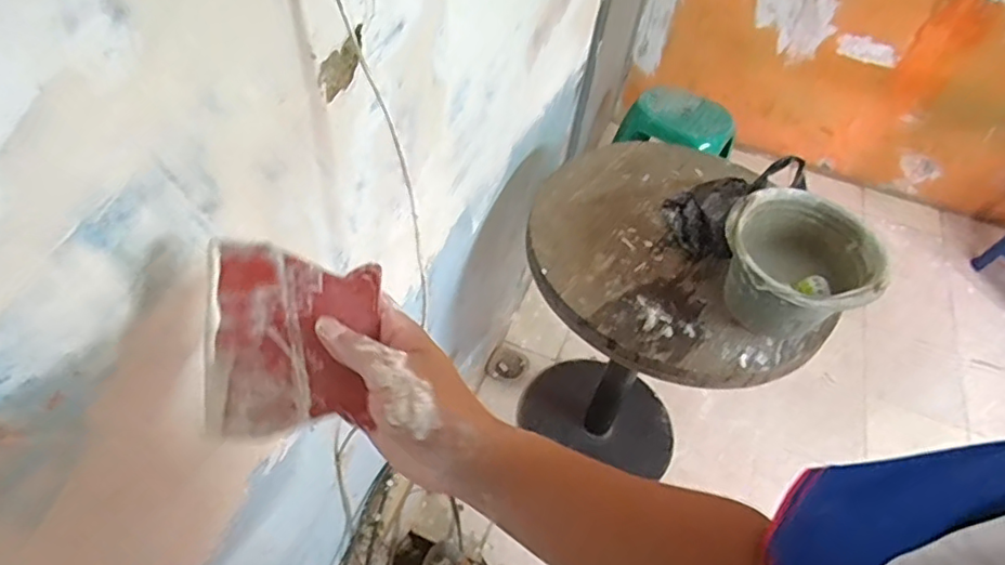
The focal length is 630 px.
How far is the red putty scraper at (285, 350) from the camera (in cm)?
39.6
